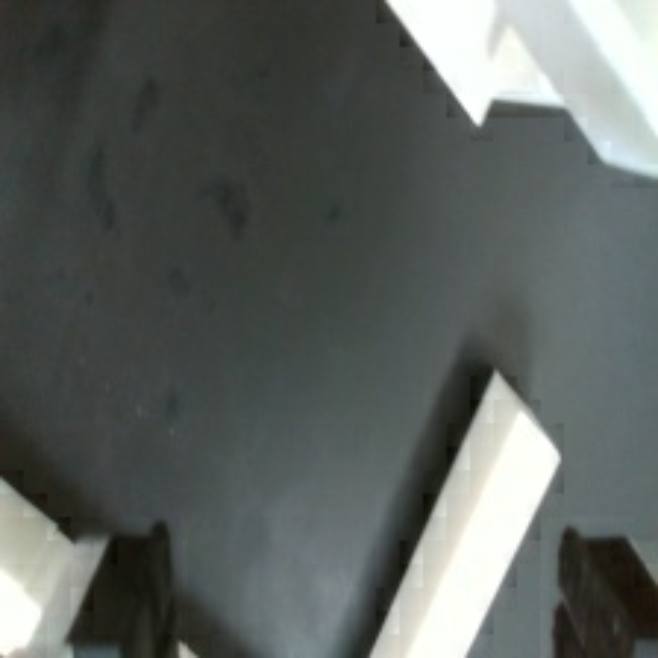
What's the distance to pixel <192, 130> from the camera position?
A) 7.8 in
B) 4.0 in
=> A
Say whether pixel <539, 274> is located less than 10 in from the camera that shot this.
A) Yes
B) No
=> A
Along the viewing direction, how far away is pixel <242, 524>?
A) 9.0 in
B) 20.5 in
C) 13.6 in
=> A
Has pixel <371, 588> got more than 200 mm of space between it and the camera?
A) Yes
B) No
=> A
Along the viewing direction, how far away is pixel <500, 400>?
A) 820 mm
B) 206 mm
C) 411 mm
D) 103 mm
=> B
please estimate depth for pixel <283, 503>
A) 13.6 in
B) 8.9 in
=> B
